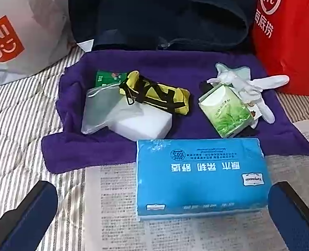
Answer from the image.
Query: Find the depth of the tissue pack at [202, 178]. No need to be exact. Tell me briefly.
Result: The depth of the tissue pack at [202, 178] is 0.27 m.
Query: Point [125, 38] — depth? No need to be exact. Tell me briefly.
Result: The picture puts point [125, 38] at a depth of 0.43 m.
Query: If I drew a straight line from point [6, 219] to the tissue pack at [202, 178], how long would it be? No need to be exact. Use a full sentence.
Result: From point [6, 219] to the tissue pack at [202, 178] it is 0.22 m.
Query: How far back from the lens is point [1, 229]? No need to be exact. Tell me briefly.
Result: Point [1, 229] has a depth from the camera of 0.07 m.
Query: Next, the distance between point [201, 76] and point [125, 38]. No need to be exact. Use a full sentence.
Result: The vector from point [201, 76] to point [125, 38] has a length of 0.16 m.
Query: I'd like the distance from the camera to point [6, 219]. No need to be exact. Tell me briefly.
Result: Point [6, 219] appears at a camera distance of 0.08 m.
